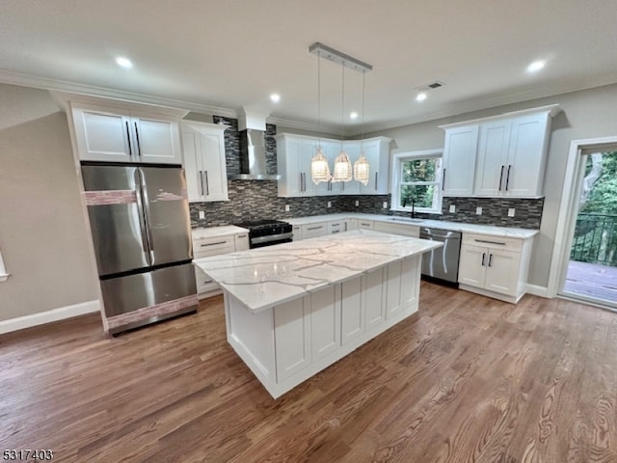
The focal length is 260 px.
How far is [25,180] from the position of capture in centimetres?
281

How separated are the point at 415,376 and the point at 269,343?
126cm

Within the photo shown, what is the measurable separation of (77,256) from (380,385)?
144 inches

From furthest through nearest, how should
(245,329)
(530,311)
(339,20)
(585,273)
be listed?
(585,273)
(530,311)
(245,329)
(339,20)

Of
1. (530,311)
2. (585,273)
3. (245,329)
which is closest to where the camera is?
(245,329)

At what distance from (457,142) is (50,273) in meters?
5.64

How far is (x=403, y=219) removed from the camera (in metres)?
4.88

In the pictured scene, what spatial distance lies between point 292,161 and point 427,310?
3196mm

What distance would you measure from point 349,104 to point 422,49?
5.57 ft

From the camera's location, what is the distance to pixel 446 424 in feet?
5.68

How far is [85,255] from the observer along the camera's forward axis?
10.5ft

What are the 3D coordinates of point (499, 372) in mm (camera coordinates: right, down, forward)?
(1613, 1190, 2197)

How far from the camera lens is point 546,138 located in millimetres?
3268

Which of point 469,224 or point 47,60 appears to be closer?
point 47,60

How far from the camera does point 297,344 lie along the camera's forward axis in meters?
2.02

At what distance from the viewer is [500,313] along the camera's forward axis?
319cm

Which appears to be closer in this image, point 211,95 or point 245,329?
point 245,329

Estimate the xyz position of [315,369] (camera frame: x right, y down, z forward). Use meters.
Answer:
(0.06, 1.16, 2.19)

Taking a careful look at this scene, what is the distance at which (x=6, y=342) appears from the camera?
2.68 m

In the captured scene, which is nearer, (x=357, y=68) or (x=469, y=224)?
(x=357, y=68)

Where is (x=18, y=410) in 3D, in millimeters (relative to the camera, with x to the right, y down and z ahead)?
(-2086, 1288, 1878)

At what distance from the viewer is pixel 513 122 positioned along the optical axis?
134 inches

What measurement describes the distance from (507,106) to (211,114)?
428 centimetres
